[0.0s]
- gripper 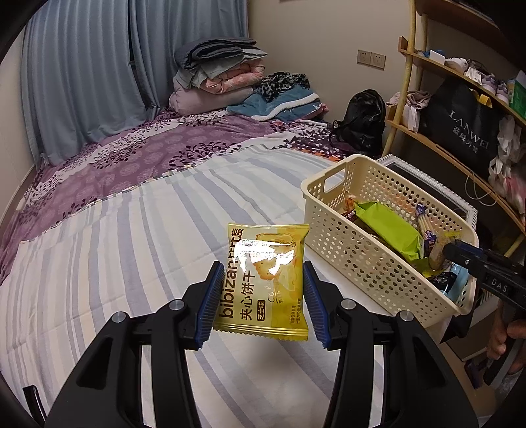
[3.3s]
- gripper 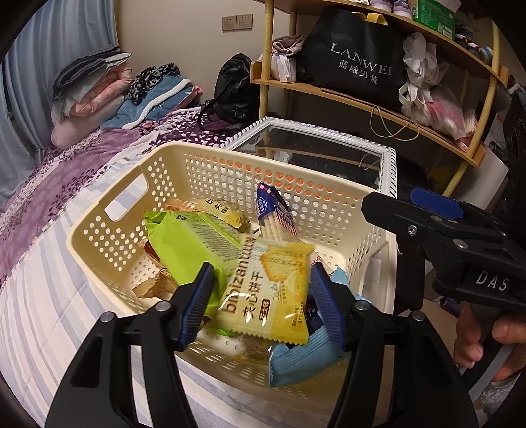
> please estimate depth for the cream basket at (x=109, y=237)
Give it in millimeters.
188
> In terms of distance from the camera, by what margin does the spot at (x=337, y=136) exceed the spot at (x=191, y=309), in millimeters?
418
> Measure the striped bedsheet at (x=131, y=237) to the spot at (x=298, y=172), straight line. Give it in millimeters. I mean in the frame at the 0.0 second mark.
409
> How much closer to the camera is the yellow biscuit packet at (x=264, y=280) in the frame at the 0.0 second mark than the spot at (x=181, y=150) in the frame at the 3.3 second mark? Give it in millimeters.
135
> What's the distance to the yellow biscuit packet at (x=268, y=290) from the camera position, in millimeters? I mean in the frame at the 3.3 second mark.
115
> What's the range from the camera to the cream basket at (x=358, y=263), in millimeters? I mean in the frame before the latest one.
237
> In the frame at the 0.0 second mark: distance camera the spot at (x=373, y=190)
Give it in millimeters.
350
